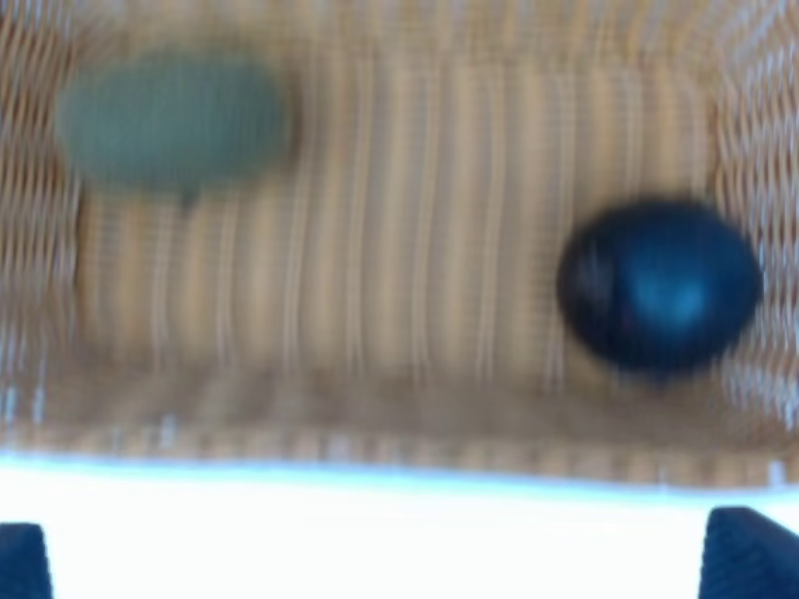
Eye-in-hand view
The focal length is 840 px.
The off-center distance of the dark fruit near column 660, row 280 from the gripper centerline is 9.7 centimetres right.
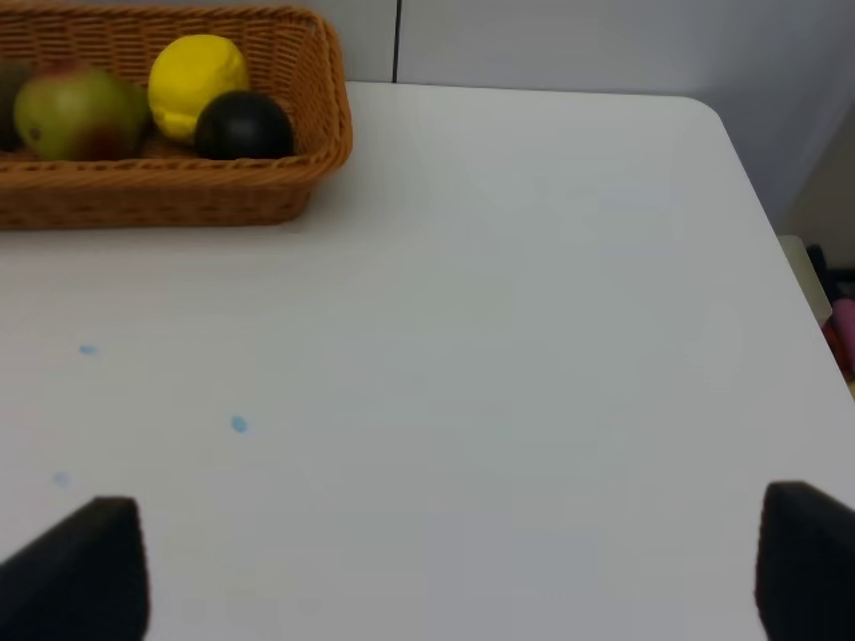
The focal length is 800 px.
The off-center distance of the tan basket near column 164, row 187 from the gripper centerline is 15.8 centimetres left.
